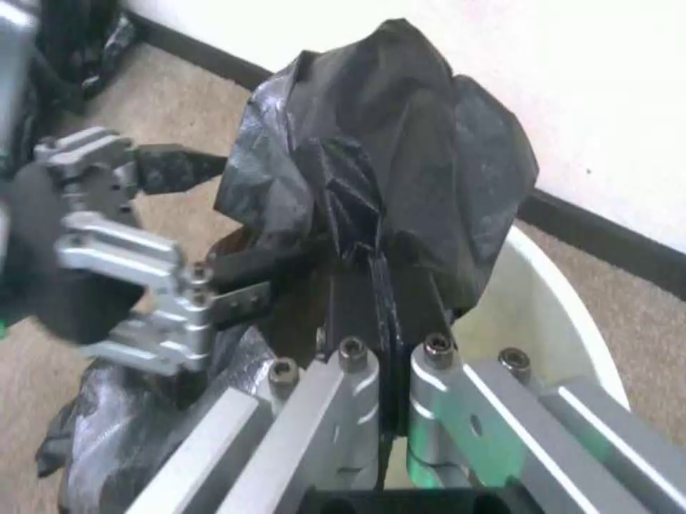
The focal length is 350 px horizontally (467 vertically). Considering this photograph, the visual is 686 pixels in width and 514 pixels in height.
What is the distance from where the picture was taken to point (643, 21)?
1.011 feet

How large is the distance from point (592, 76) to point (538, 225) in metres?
0.21

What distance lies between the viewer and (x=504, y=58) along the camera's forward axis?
1.314 feet

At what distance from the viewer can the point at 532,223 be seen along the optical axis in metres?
0.54

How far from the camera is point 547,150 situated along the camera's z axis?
45.3cm

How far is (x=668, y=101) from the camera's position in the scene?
0.34 meters

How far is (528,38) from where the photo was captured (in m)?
0.37

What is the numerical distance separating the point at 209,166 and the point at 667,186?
495mm

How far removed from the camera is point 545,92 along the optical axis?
402 millimetres

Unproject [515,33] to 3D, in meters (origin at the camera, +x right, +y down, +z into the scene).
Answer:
(0.186, -0.183, 0.374)

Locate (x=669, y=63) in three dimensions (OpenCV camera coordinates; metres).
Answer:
(0.302, -0.135, 0.319)

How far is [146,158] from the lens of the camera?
0.22 metres

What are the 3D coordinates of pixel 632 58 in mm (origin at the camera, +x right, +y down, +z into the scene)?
(279, -144, 332)

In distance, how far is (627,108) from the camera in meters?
0.36
